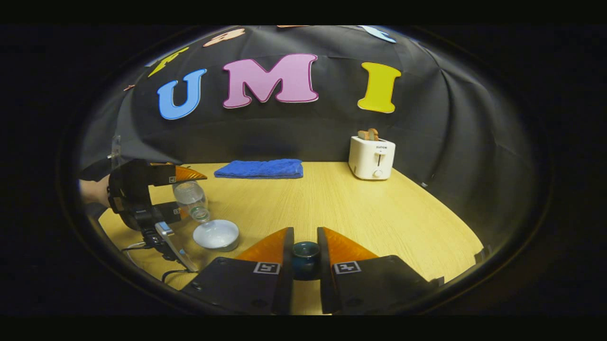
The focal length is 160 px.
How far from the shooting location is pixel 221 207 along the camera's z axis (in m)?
0.356

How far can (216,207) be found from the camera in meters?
0.356

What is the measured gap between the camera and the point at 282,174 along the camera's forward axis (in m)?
0.554

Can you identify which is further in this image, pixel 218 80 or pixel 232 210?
pixel 218 80

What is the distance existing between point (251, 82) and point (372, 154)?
22.14 inches

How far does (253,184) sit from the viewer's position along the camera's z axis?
0.505 metres

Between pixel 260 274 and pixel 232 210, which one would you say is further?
pixel 232 210

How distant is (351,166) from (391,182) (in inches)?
7.45

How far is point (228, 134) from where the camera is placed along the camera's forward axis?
0.609 meters

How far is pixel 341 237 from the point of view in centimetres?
11.7

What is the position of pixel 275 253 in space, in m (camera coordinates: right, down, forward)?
(-0.020, 0.062, 0.090)

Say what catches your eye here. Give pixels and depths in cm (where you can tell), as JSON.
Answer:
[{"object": "dark teal teacup lid", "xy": [305, 255], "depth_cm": 9.7}, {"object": "wooden table", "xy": [360, 208], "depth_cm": 34.7}, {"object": "white toaster", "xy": [372, 157], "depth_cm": 45.5}, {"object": "folded blue towel", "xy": [259, 168], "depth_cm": 60.5}, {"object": "bottle", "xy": [192, 196]}]

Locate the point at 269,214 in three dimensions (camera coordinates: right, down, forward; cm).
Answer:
(-8.3, 10.7, 34.1)

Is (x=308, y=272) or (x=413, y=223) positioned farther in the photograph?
(x=413, y=223)

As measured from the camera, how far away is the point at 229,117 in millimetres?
562

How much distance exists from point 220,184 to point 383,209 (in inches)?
20.95

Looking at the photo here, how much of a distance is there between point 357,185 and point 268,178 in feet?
1.055

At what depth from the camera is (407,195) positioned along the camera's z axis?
1.255 ft
